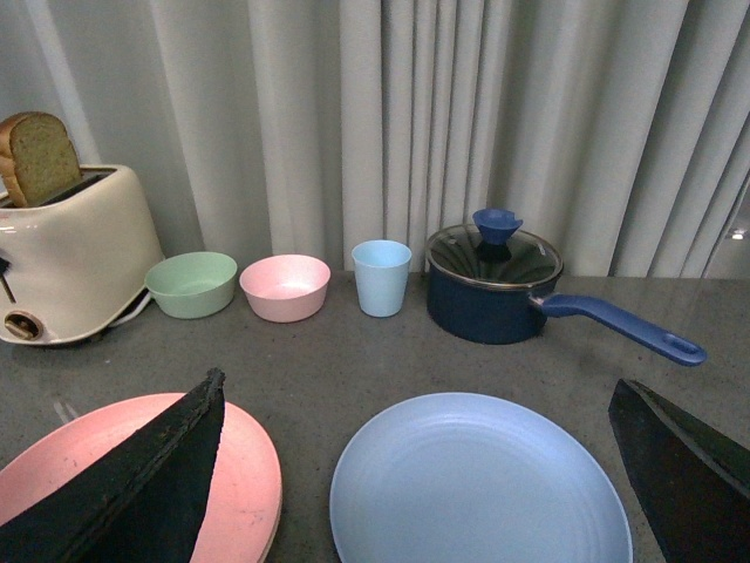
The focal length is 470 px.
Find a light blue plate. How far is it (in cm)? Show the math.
Location: (454, 477)
Endpoints: (333, 477), (607, 477)
Apparent size = 607 - 333 = 274 px
Actual size ~ 22.3 cm
Depth = focal length * actual size / apparent size = 470 * 22.3 / 274 = 38.3 cm
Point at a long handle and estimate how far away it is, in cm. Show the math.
Location: (673, 346)
Endpoints: (544, 296), (706, 355)
Apparent size = sqrt((706 - 544)**2 + (355 - 296)**2) = 172 px
Actual size ~ 16.4 cm
Depth = focal length * actual size / apparent size = 470 * 16.4 / 172 = 44.8 cm
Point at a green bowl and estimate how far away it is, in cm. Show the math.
Location: (191, 284)
Endpoints: (145, 285), (234, 285)
Apparent size = 234 - 145 = 89 px
Actual size ~ 11.3 cm
Depth = focal length * actual size / apparent size = 470 * 11.3 / 89 = 59.7 cm
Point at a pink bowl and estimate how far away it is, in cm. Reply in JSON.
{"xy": [285, 286], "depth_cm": 66.4}
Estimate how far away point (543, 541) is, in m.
0.350
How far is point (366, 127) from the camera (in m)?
0.602
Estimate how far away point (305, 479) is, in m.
0.403
